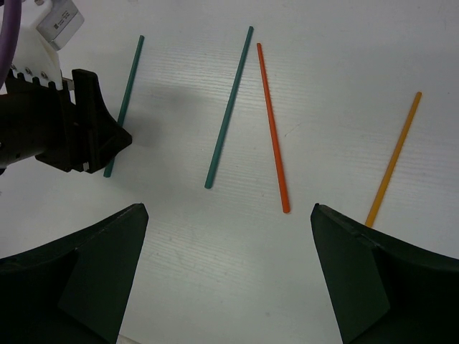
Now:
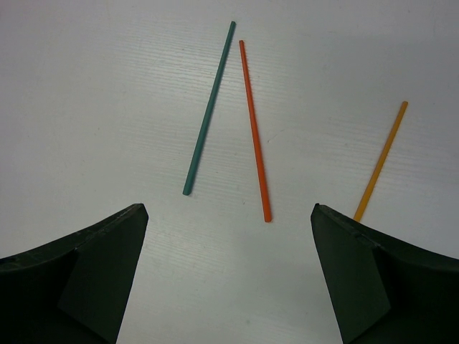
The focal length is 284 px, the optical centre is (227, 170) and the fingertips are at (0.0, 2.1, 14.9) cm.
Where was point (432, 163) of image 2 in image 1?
[449, 152]
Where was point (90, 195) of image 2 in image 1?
[119, 190]
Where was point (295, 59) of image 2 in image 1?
[310, 58]
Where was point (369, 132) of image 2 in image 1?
[385, 123]
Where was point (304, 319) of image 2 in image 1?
[323, 312]
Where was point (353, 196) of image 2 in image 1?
[371, 186]
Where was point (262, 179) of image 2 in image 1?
[280, 172]
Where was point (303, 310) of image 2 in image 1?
[322, 303]
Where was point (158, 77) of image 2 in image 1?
[182, 80]
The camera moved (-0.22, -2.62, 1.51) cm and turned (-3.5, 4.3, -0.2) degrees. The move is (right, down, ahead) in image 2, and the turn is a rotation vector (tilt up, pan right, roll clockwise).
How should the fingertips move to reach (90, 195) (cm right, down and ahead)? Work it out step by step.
Same point in image 1: (119, 190)
Lens distortion: small
Corrected for the turn = (119, 190) rotated by (3.5, -4.3, 0.2) degrees = (94, 173)
Parallax in y = 173 - 195 = -22 px
Pixels from centre = 173 - 170 = 3 px
Depth = (focal length * move down - pixels from centre * move ahead) / parallax = (284 * (-2.62) - 3 * 1.51) / (-22) = (-744.08 - 4.53) / (-22) = -748.61 / (-22) = 34.0 cm
Right of the camera ≈ -16.6 cm
Down from the camera ≈ 3.0 cm
From the fingertips = (right, down, depth) - fingertips = (-16.6, 3.0, 34.0) - (0.0, 2.1, 14.9) = (-16.6, 0.9, 19.1) cm
Between the fingers? no
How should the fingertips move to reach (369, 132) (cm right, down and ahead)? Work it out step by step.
Same point in image 1: (385, 123)
Lens distortion: small
Corrected for the turn = (385, 123) rotated by (3.5, -4.3, 0.2) degrees = (360, 108)
Parallax in y = 108 - 132 = -24 px
Pixels from centre = 108 - 170 = -62 px
Depth = (focal length * move down - pixels from centre * move ahead) / parallax = (284 * (-2.62) - (-62) * 1.51) / (-24) = (-744.08 - (-93.62)) / (-24) = -650.46 / (-24) = 27.1 cm
Right of the camera ≈ 13.8 cm
Down from the camera ≈ -3.7 cm
From the fingertips = (right, down, depth) - fingertips = (13.8, -3.7, 27.1) - (0.0, 2.1, 14.9) = (13.8, -5.8, 12.2) cm
Between the fingers? no
